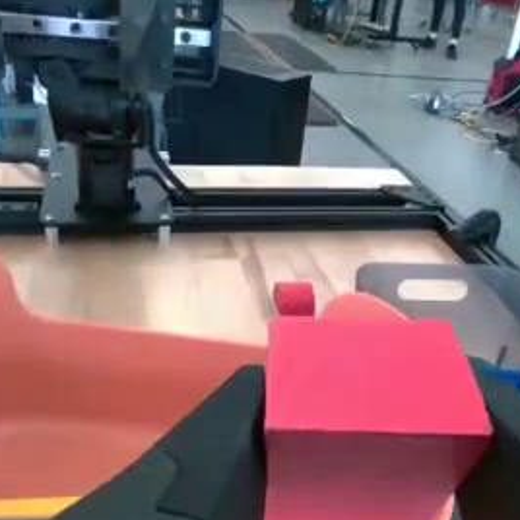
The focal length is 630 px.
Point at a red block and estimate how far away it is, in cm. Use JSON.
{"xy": [375, 385], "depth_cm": 9.1}
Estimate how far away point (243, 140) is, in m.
2.434
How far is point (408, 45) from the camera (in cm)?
561.2
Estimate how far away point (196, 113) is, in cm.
245.2
